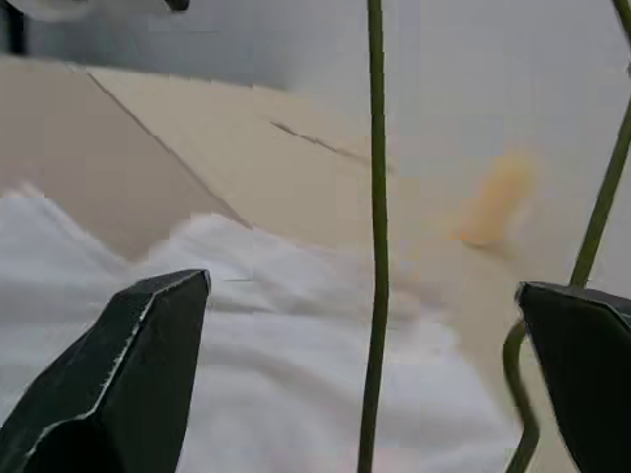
Question: Which of the two, the spot at column 283, row 220 or the spot at column 141, row 331, is further from the camera?
Answer: spot at column 283, row 220

Question: which is nearer, the spot at column 68, row 373 or the spot at column 24, row 222
Answer: spot at column 68, row 373

Question: If I'm looking through this camera, how far away is the spot at column 456, row 413, in millimetres?
Answer: 349

Question: Which lies at a shorter distance from the camera: the spot at column 304, row 103 or the spot at column 467, row 390?
Answer: spot at column 467, row 390

Question: Could you tell me how far apart the spot at column 467, row 390 and the spot at column 24, row 222 really are, in millimetres?
Answer: 352

